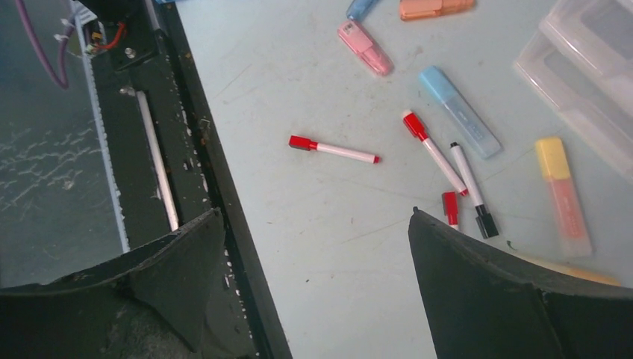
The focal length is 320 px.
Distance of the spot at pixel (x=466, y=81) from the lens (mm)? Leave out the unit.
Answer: 364
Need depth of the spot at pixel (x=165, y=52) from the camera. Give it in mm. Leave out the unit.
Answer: 452
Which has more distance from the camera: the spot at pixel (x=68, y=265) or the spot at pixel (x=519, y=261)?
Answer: spot at pixel (x=68, y=265)
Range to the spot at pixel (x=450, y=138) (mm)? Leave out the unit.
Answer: 353
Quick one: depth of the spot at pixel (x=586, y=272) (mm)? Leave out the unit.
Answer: 300
